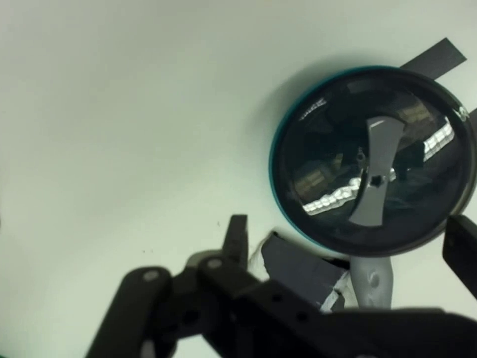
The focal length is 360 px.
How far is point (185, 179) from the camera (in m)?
0.25
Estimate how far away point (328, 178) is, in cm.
20.4
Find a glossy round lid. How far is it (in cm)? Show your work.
Location: (374, 155)
Edges: (303, 233), (445, 89)
Span in the image = sqrt((445 - 303)**2 + (233 - 89)**2) = 202 px
True span ~ 10.9 cm
Depth = focal length * true span / span in the image = 360 * 10.9 / 202 = 19.4 cm
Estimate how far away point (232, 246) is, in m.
0.13
